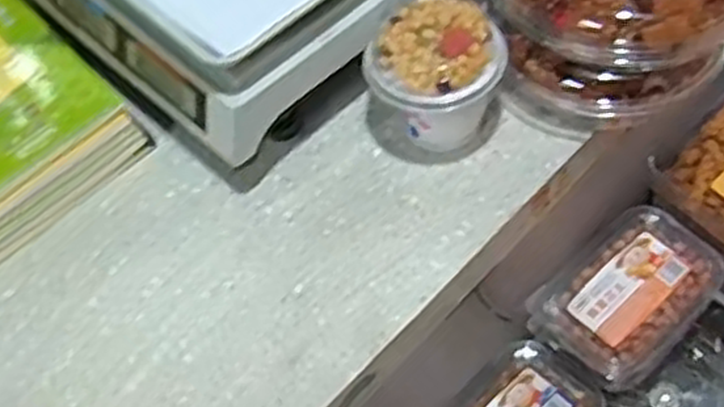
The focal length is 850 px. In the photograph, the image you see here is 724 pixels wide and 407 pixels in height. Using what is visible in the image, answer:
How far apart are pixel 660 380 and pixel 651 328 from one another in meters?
0.11

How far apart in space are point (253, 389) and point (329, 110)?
0.22 meters

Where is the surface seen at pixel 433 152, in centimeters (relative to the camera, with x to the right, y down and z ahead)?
(5.4, -3.8, 64.0)

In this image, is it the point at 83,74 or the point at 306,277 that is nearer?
the point at 306,277

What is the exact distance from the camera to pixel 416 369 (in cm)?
78.1

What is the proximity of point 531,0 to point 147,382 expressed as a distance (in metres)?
0.36

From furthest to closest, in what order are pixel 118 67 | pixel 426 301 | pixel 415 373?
pixel 415 373, pixel 118 67, pixel 426 301

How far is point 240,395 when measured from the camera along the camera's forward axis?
56.0 cm

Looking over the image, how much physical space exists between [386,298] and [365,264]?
0.03m

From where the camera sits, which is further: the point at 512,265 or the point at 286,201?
the point at 512,265

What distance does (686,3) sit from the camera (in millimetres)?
549

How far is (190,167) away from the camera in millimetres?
666

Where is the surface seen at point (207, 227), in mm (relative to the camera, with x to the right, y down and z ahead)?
(-107, 18, 635)

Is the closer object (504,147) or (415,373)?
(504,147)

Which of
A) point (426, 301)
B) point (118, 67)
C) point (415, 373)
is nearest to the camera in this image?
point (426, 301)

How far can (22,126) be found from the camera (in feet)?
2.15

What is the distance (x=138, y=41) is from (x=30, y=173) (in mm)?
123

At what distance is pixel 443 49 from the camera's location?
0.58m

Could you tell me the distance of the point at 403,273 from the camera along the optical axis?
588 mm

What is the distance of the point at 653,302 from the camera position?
75.6cm

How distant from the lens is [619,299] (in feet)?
2.49

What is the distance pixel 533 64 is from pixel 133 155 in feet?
1.00

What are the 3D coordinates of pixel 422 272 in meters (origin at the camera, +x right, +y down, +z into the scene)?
(0.043, 0.048, 0.589)
